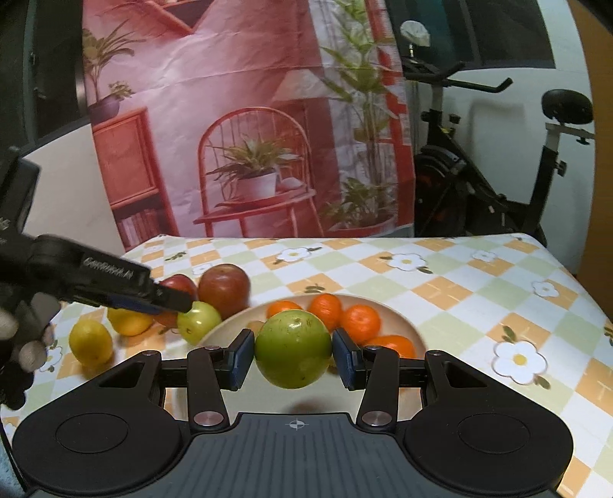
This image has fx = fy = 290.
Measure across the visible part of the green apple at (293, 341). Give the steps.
Physical size ~ 3.9 cm
Endpoints: (293, 309), (293, 389)
Apparent size = 389 - 309 = 80 px
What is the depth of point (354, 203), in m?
1.143
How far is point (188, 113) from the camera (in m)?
0.796
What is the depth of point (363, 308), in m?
0.244
